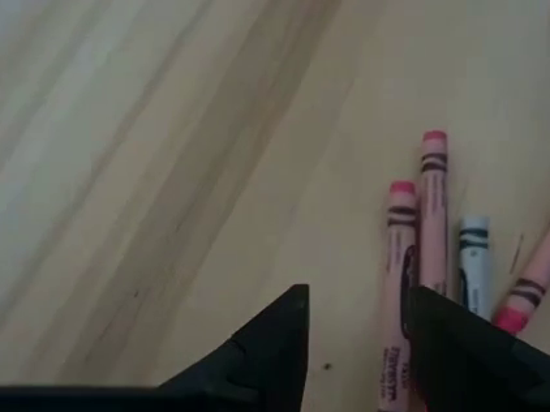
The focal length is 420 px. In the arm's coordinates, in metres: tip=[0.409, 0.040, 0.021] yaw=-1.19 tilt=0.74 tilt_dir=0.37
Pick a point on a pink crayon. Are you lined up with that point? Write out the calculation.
Pink crayon: pixel (394, 391)
Spot straight below the gripper: (356, 322)
Error right in the image ≈ 0.010 m
Error up in the image ≈ -0.020 m
Image right, in the arm's axes = (cos(yaw), sin(yaw)) = (cos(-1.19), sin(-1.19)) = (0.372, -0.928)
Image up, in the arm's axes = (-sin(yaw), cos(yaw)) = (0.928, 0.372)
Move = error right × image right + error up × image up = 0.010 × (0.372, -0.928) + (-0.020) × (0.928, 0.372) = (-0.015, -0.017) m
Goal = tip + move = (0.409, 0.040) + (-0.015, -0.017) = (0.394, 0.023) m
Distance to move = √((-0.015)² + (-0.017)²) = 0.023 m
Lined up (within 0.02 m)? 0.023 ≥ 0.02, so no
